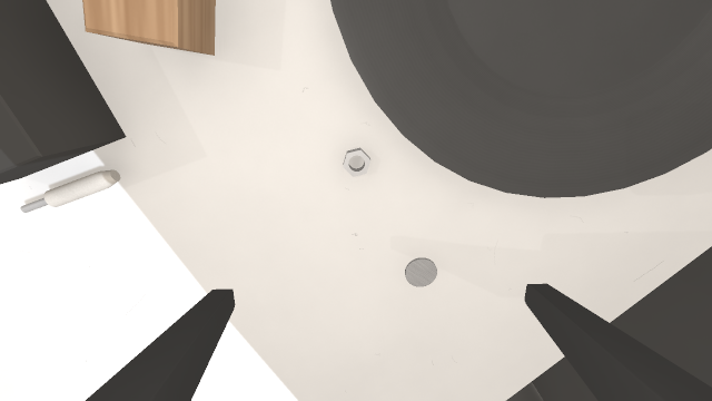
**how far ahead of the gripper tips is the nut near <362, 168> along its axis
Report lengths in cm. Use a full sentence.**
The approach-axis offset between the TCP and the nut near <362, 168> is 7.5 centimetres.

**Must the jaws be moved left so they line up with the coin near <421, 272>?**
No

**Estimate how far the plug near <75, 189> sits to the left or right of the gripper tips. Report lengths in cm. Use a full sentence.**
Relative to the jaws, the side-to-side position of the plug near <75, 189> is 15.0 centimetres left.

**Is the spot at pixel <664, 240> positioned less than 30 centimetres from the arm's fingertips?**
Yes

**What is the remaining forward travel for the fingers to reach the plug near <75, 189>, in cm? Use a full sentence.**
Ignoring sideways offset, the plug near <75, 189> is ahead of the fingertips along the gripper's pointing direction by 6.9 centimetres.

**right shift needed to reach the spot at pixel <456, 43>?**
Yes

